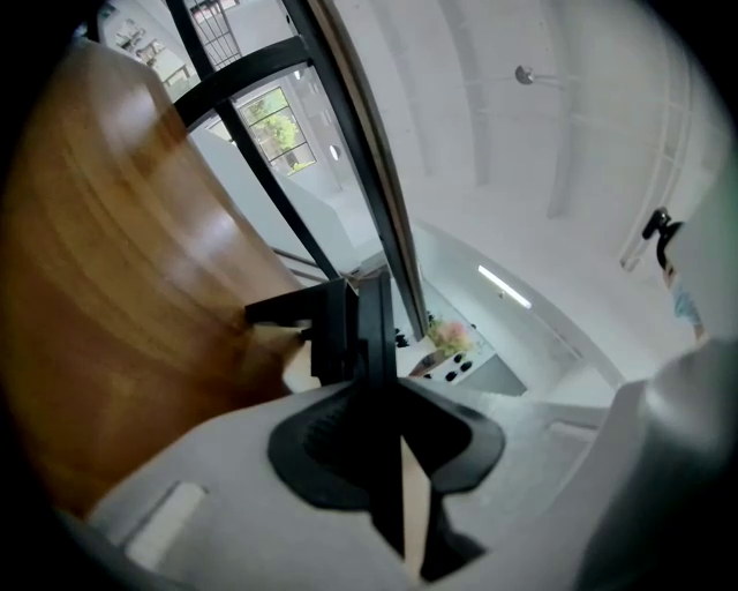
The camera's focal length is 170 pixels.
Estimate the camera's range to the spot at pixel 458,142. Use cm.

261 centimeters.

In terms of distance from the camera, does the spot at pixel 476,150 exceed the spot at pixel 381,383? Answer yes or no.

Yes.

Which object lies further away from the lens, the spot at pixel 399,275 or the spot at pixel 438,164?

The spot at pixel 438,164.

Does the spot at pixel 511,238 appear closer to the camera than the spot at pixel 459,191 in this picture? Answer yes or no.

Yes.

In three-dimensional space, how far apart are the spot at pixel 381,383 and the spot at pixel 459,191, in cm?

390 centimeters.

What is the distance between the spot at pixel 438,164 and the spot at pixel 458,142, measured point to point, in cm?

76 centimeters.

